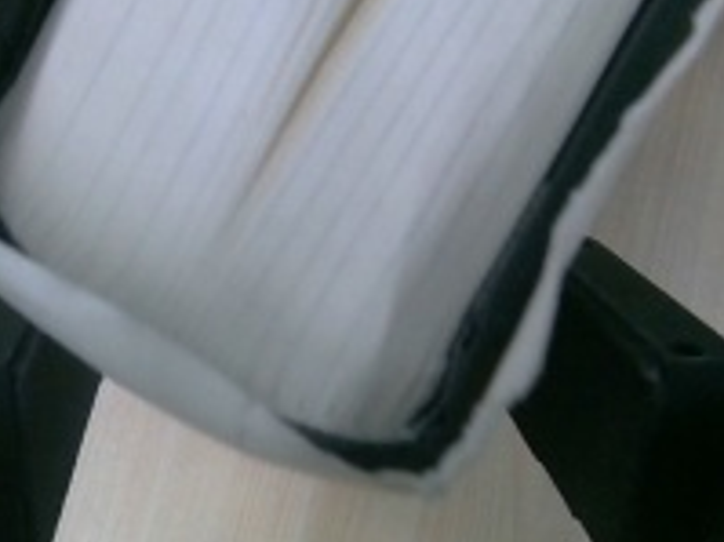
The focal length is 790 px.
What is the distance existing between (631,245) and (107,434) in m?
0.182

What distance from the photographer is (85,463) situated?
0.241 meters

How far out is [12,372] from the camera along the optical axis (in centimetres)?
6.9

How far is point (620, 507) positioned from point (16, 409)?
5.8 centimetres

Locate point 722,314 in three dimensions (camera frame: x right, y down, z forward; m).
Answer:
(0.113, 0.013, 0.277)

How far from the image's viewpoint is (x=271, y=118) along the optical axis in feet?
0.266

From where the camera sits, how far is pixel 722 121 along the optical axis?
292mm

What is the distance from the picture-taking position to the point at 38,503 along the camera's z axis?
75mm

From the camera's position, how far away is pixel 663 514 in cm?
8.1

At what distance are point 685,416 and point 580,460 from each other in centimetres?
1.6

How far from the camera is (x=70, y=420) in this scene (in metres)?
0.084

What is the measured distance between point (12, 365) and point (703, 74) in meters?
0.281

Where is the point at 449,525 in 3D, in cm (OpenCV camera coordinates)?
(2.5, 7.7, 25.2)

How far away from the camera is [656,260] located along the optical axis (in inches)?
10.97

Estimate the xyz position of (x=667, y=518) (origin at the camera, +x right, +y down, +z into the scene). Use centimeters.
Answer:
(2.8, 2.3, 8.1)

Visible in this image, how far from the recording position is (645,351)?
79 mm
